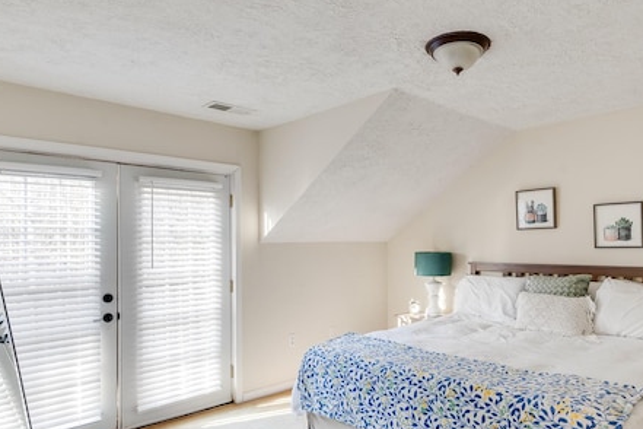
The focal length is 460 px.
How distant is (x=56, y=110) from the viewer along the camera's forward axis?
336cm

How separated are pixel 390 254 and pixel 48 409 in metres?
3.35

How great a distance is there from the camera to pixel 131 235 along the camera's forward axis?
3.67 metres

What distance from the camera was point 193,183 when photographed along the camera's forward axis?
396cm

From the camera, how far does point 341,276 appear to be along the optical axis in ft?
15.9

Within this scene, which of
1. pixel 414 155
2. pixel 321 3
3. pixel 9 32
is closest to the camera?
pixel 321 3

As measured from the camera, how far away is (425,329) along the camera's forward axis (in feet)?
11.0

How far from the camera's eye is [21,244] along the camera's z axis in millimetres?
3213

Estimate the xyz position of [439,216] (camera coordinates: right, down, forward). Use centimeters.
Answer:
(122, 3, 467)

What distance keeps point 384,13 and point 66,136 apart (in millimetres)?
2367

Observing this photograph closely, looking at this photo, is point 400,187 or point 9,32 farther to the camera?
point 400,187

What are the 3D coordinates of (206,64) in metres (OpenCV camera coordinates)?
(-0.64, -0.84, 2.81)

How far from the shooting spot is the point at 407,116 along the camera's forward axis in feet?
11.2

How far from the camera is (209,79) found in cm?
305

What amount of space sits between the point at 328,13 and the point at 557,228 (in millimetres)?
2747

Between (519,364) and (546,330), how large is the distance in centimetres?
88

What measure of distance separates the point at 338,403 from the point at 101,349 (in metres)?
1.89

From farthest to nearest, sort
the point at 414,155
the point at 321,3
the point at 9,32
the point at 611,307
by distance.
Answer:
the point at 414,155 → the point at 611,307 → the point at 9,32 → the point at 321,3

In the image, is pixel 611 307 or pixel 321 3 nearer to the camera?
pixel 321 3

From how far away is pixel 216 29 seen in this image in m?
2.36

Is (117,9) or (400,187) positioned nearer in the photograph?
(117,9)

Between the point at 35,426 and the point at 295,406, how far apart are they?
1.73 meters

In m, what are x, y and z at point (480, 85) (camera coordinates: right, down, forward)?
(1.05, -0.84, 3.01)
